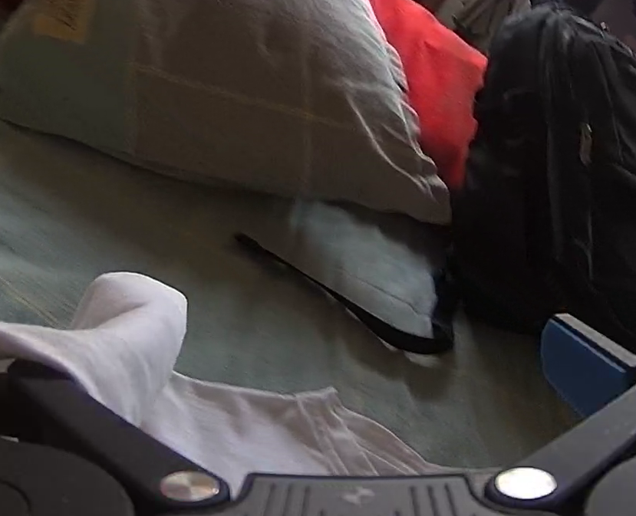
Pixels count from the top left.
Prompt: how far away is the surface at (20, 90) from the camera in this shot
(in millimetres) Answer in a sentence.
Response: Relative to the camera, the surface at (20, 90) sits at a depth of 416mm.

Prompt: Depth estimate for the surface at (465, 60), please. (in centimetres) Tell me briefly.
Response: The camera is separated from the surface at (465, 60) by 83.8cm.

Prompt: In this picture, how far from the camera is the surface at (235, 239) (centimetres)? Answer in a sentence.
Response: In this image, the depth of the surface at (235, 239) is roughly 46.8cm.

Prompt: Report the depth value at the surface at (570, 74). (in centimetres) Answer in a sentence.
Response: Seen from the camera, the surface at (570, 74) lies at a depth of 52.9cm.

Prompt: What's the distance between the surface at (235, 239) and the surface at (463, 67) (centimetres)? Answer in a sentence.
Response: In the real scene, the surface at (235, 239) and the surface at (463, 67) are separated by 52.8cm, point to point.

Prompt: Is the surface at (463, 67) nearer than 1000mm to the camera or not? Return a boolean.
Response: True

